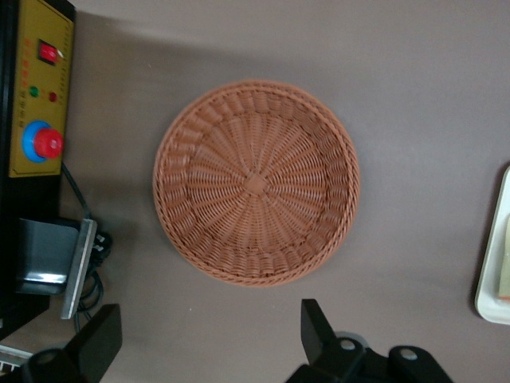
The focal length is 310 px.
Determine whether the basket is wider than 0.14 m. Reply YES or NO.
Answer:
YES
